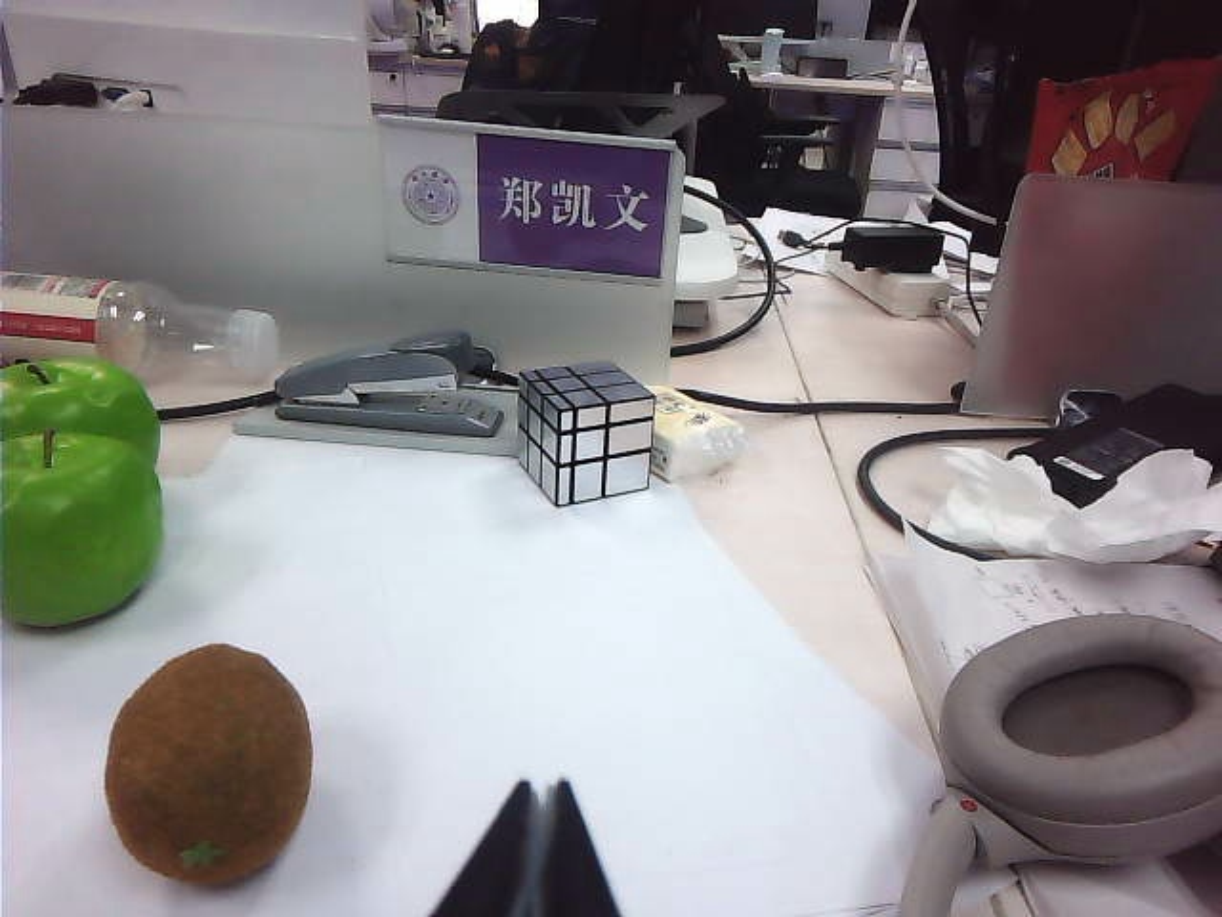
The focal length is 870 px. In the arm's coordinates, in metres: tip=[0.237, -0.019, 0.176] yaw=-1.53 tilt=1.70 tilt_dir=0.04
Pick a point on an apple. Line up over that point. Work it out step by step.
Apple: pixel (83, 491)
Going straight down, the gripper lands: below the image
Error right in the image ≈ -0.200 m
Error up in the image ≈ 0.227 m
Image right, in the arm's axes = (cos(yaw), sin(yaw)) = (cos(-1.53), sin(-1.53)) = (0.041, -0.999)
Image up, in the arm's axes = (-sin(yaw), cos(yaw)) = (0.999, 0.041)
Move = error right × image right + error up × image up = -0.200 × (0.041, -0.999) + 0.227 × (0.999, 0.041) = (0.219, 0.209) m
Goal = tip + move = (0.237, -0.019) + (0.219, 0.209) = (0.456, 0.190) m
Length of the move = √(0.219² + 0.209²) = 0.303 m
Lined up to begin with (within 0.02 m)? 0.303 ≥ 0.02, so no
